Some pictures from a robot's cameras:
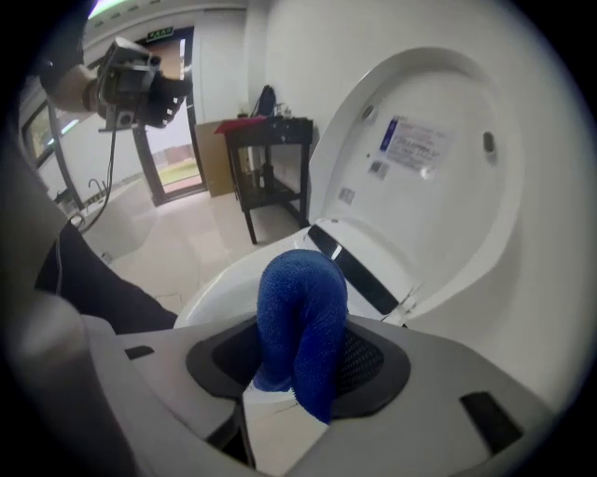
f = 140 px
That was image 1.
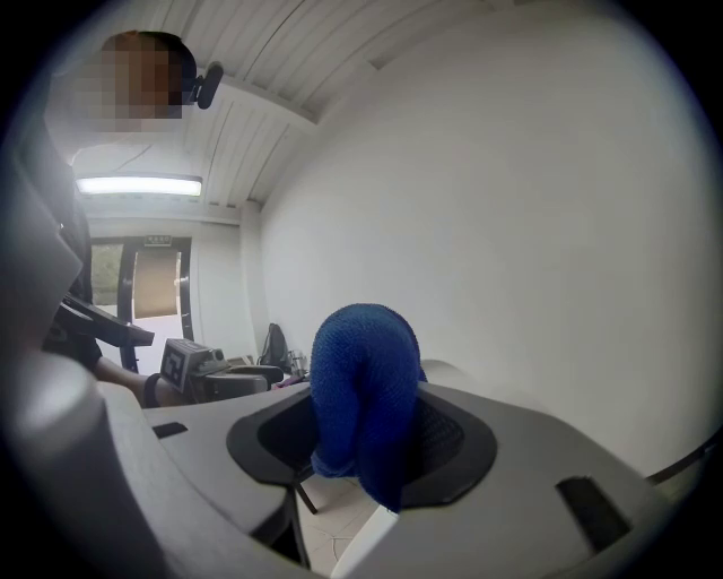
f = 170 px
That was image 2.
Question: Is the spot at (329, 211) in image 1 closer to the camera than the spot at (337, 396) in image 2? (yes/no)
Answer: no

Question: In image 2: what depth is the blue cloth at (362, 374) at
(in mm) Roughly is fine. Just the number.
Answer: 70

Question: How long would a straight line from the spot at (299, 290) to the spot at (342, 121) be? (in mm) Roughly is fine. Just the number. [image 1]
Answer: 423

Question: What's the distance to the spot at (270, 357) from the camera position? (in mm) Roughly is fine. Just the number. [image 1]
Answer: 71

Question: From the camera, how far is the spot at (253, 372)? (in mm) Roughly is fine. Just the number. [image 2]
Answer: 247

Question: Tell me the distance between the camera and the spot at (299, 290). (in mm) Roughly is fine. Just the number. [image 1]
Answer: 70

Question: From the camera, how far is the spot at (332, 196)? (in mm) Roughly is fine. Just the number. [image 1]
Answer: 441

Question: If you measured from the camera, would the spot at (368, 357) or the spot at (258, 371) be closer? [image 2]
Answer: spot at (368, 357)

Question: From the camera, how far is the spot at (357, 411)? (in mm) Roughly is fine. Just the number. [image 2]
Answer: 71

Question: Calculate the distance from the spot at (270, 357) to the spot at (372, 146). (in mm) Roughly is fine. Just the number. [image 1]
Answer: 424

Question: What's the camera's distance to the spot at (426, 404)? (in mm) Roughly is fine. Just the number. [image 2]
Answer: 66

